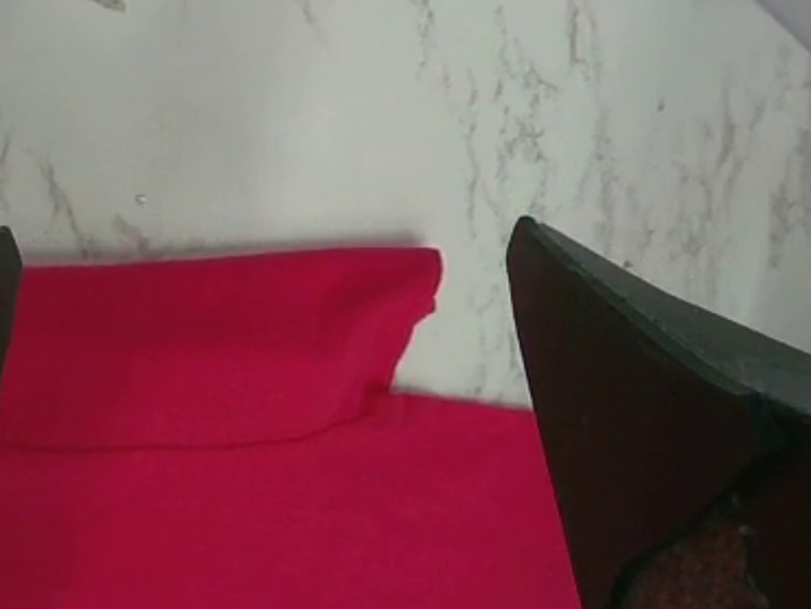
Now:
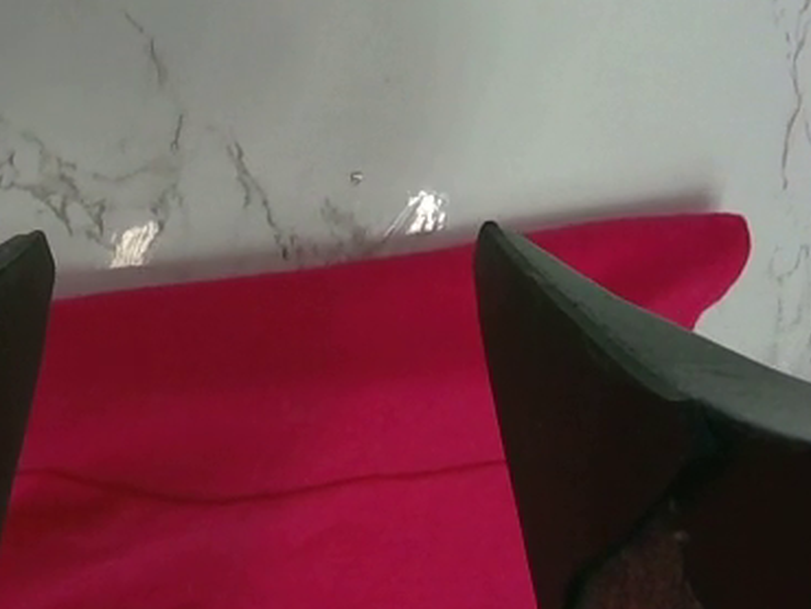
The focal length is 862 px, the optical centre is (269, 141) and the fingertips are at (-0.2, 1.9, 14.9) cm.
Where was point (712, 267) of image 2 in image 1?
[421, 293]
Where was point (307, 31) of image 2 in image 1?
[103, 86]
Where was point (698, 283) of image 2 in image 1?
[409, 306]
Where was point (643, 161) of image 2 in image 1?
[363, 205]
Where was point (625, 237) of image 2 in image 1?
[352, 260]
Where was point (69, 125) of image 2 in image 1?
out of view
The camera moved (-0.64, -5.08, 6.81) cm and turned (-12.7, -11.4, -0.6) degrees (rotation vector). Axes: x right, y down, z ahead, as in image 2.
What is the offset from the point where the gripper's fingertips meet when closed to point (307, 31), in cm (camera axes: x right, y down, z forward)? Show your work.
In image 1: (103, 86)
Lens distortion: small
Corrected for the turn = (103, 86) rotated by (12.7, 11.4, 0.6) degrees = (276, -111)
Shift in y = -111 - 31 = -142 px
Pixels from centre = -111 - 141 = -252 px
Depth = (focal length * move down - pixels from centre * move ahead) / shift = (862 * (-5.08) - (-252) * 6.81) / (-142) = (-4378.96 - (-1716.12)) / (-142) = -2662.84 / (-142) = 18.8 cm
Right of the camera = (x - centre x) * depth / focal length = (307 - 269) * 18.8 / 862 = 0.8 cm
Down from the camera = (y - centre y) * depth / focal length = (31 - 141) * 18.8 / 862 = -2.4 cm
Offset = (right, down, depth) - fingertips = (0.8, -2.4, 18.8) - (-0.2, 1.9, 14.9) = (1.0, -4.3, 3.9) cm
Between the fingers? no
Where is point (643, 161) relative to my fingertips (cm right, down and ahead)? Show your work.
In image 1: (363, 205)
Lens distortion: small
Corrected for the turn = (363, 205) rotated by (12.7, 11.4, 0.6) degrees = (545, 13)
Shift in y = 13 - 161 = -148 px
Pixels from centre = 13 - 141 = -128 px
Depth = (focal length * move down - pixels from centre * move ahead) / shift = (862 * (-5.08) - (-128) * 6.81) / (-148) = (-4378.96 - (-871.68)) / (-148) = -3507.28 / (-148) = 23.7 cm
Right of the camera = (x - centre x) * depth / focal length = (643 - 269) * 23.7 / 862 = 10.3 cm
Down from the camera = (y - centre y) * depth / focal length = (161 - 141) * 23.7 / 862 = 0.5 cm
Offset = (right, down, depth) - fingertips = (10.3, 0.5, 23.7) - (-0.2, 1.9, 14.9) = (10.5, -1.4, 8.8) cm
Between the fingers? no
